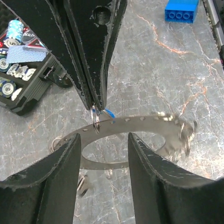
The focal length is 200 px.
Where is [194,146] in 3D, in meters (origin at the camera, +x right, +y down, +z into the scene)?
(0.135, 0.056, 0.334)

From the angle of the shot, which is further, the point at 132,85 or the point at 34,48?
the point at 34,48

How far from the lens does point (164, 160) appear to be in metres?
0.096

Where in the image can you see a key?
(95, 118)

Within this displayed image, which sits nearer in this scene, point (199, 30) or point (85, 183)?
point (85, 183)

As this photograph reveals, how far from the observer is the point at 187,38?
43.9 cm

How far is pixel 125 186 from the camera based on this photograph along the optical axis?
331mm

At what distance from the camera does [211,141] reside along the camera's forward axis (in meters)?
0.330

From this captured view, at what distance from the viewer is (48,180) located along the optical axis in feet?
0.231

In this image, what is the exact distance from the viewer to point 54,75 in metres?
0.431

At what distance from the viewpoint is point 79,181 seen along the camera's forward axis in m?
0.354

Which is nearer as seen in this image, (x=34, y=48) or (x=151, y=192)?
(x=151, y=192)

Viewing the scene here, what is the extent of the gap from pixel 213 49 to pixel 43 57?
0.362m

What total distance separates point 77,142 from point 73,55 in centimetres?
5.3

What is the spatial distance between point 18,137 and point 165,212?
436mm

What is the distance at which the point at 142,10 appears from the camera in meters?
0.516

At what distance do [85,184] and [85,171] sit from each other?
0.82 inches

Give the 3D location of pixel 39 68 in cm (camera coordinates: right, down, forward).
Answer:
(-15.6, -9.4, 42.9)
